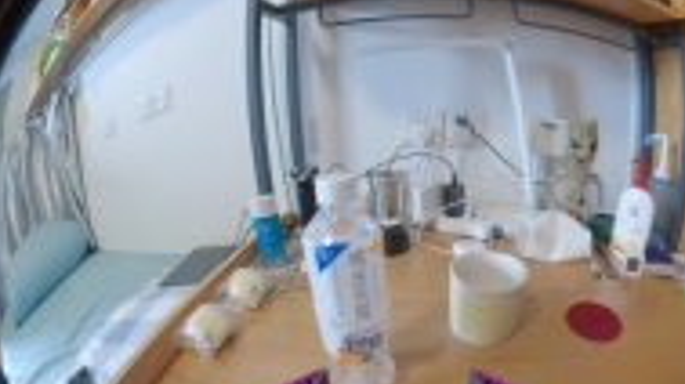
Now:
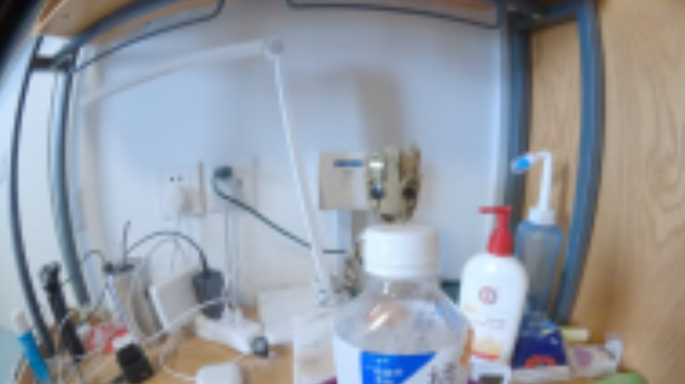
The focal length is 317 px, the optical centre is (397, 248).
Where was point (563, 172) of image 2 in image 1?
[674, 149]
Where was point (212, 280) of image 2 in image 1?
[457, 190]
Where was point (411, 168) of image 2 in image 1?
[594, 133]
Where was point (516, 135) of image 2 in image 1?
[646, 119]
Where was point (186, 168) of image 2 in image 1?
[431, 114]
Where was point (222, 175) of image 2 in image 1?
[460, 122]
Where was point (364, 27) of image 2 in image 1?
[550, 33]
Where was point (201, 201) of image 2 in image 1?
[442, 138]
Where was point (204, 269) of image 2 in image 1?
[453, 181]
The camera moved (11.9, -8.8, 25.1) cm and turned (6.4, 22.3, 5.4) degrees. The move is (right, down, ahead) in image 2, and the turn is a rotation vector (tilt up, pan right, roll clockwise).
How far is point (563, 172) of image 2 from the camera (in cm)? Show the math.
In image 1: (674, 149)
Lens distortion: too large to triangulate
Depth ≈ 42.1 cm
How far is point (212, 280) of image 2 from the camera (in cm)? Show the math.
In image 1: (457, 190)
Lens distortion: too large to triangulate
Depth ≈ 37.3 cm
